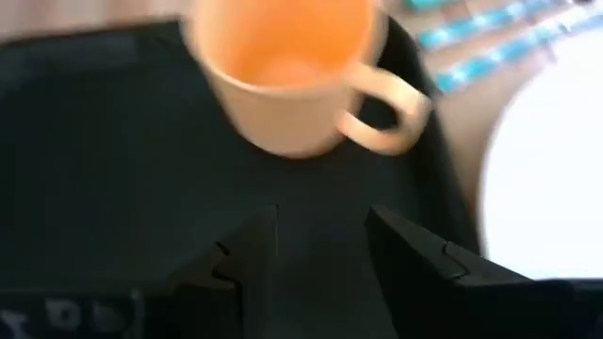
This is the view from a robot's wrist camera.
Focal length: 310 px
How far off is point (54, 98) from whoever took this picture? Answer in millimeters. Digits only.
237
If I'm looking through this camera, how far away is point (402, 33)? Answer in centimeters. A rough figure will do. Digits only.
22
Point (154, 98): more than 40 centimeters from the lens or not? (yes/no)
no
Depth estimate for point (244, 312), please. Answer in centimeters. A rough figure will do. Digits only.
7
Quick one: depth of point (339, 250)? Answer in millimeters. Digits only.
195
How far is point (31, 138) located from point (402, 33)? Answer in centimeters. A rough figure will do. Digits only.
28
